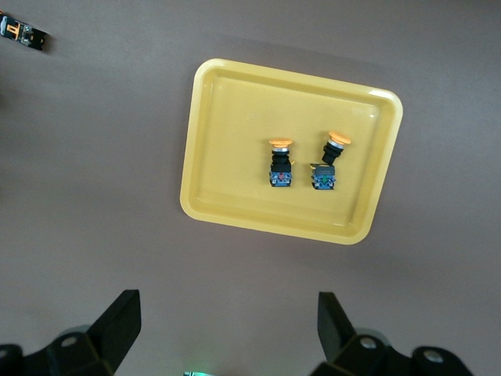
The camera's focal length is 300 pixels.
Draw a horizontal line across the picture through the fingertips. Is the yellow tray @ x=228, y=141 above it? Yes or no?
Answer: yes
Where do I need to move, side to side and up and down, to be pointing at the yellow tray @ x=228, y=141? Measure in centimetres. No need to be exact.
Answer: left: 3cm; up: 10cm
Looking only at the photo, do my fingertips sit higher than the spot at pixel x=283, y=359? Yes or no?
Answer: yes
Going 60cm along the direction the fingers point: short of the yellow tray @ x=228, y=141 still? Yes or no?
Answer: no
